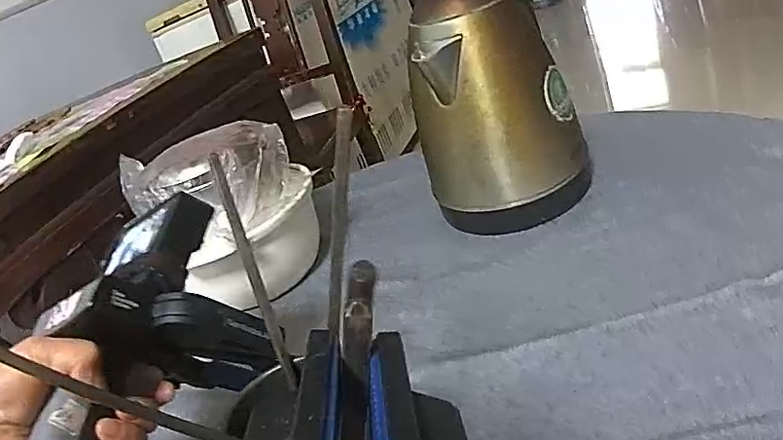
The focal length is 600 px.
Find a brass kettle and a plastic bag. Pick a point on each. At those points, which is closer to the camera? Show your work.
Brass kettle: pixel (501, 137), depth ≈ 49.8 cm
Plastic bag: pixel (252, 150), depth ≈ 55.9 cm
Compare the depths: 49.8 < 55.9
Closer to the camera: brass kettle
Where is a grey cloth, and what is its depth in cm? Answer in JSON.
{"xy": [728, 335], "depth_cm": 31.9}
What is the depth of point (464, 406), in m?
0.372
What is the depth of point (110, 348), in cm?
28.8
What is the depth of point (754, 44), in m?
2.034
